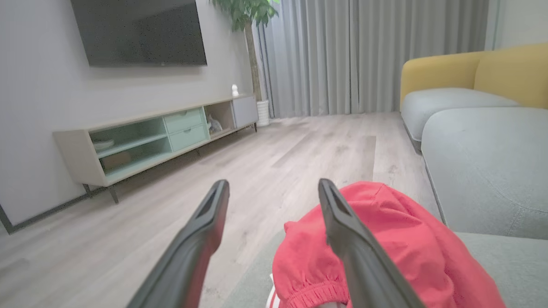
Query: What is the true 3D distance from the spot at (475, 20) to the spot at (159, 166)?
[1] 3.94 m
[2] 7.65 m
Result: 1
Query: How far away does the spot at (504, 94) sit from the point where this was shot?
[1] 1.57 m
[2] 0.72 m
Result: 1
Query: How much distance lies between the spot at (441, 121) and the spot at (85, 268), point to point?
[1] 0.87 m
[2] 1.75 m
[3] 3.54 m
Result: 2
